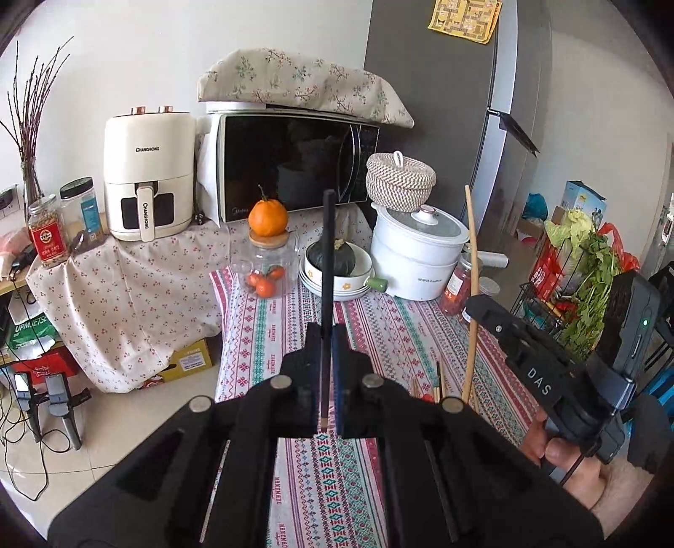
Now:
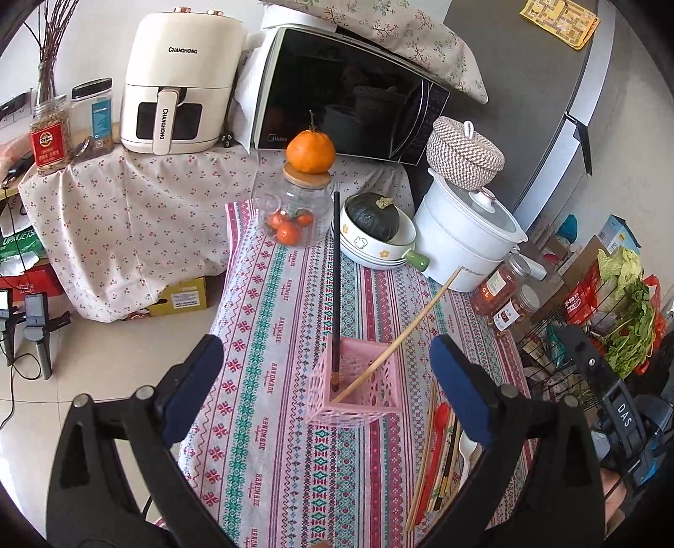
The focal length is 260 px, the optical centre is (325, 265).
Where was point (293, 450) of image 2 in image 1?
[301, 454]
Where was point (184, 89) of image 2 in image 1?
[156, 183]
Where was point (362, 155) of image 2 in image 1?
[313, 206]
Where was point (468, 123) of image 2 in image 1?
[397, 153]
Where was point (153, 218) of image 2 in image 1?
[151, 295]
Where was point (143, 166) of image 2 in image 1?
[134, 252]
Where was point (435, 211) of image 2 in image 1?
[384, 239]
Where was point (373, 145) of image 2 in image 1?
[323, 193]
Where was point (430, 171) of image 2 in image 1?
[373, 205]
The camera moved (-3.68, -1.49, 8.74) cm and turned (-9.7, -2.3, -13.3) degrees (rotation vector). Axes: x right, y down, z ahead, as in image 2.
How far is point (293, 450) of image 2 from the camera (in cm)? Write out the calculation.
Same point in image 1: (301, 454)
Lens distortion: too large to triangulate
Depth ≈ 23.2 cm
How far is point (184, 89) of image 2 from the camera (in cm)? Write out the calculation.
Same point in image 1: (156, 183)
Lens distortion: too large to triangulate
Depth ≈ 32.4 cm
